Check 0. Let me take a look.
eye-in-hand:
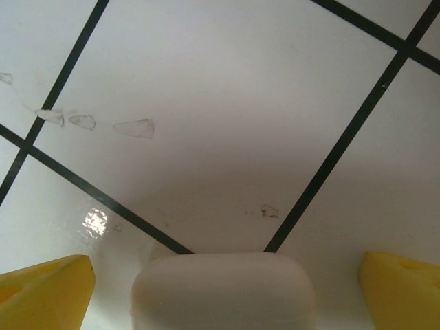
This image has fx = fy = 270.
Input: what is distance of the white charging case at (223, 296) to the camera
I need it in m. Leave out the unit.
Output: 0.086
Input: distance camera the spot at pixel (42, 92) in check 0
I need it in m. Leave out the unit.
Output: 0.103
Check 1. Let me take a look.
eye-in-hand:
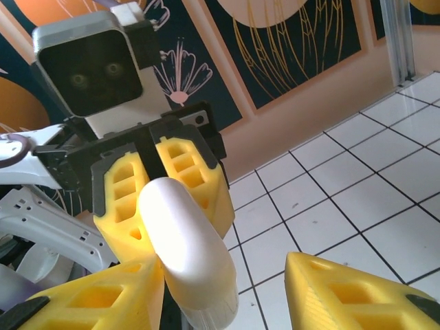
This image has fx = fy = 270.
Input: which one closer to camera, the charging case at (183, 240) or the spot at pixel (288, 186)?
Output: charging case at (183, 240)
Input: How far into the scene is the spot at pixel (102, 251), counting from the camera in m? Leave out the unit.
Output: 0.431
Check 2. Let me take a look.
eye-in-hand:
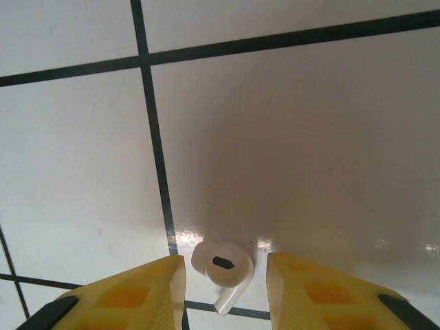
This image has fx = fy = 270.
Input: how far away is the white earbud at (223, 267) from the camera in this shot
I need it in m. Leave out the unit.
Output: 0.094
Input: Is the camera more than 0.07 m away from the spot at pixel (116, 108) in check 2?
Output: yep
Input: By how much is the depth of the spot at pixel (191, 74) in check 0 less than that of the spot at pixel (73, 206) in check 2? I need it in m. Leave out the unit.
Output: 0.025
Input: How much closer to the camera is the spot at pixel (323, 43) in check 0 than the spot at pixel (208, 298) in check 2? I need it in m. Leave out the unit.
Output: 0.023
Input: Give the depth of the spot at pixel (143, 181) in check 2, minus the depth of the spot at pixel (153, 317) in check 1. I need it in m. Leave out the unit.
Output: 0.028
